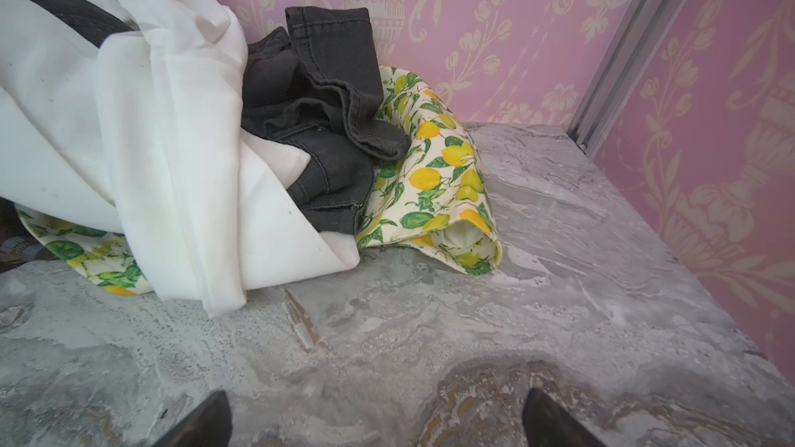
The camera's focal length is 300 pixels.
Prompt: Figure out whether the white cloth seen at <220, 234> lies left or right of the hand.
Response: Pretty sure it's left.

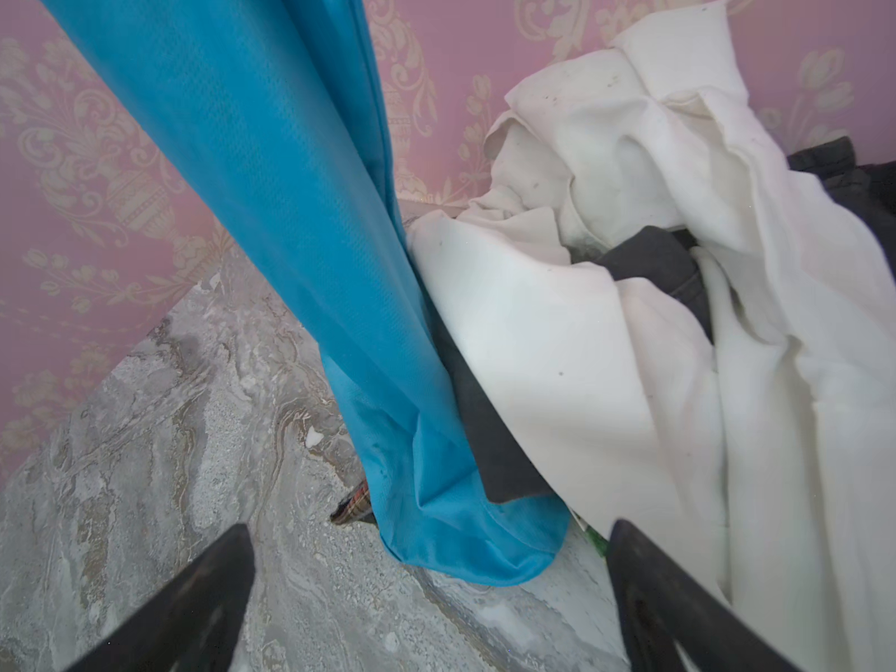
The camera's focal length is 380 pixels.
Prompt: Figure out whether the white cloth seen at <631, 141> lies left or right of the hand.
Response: Pretty sure it's right.

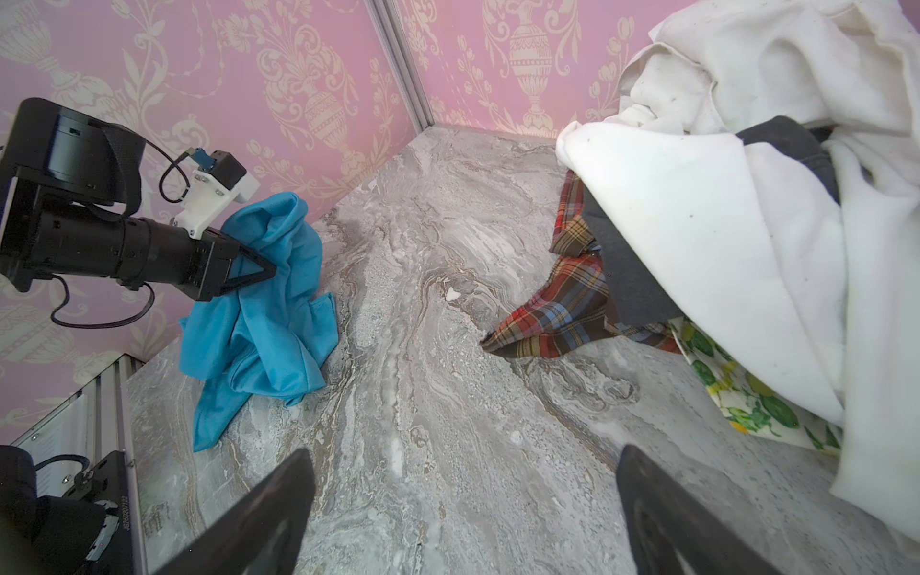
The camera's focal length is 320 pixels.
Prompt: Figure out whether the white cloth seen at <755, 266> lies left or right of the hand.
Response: Pretty sure it's right.

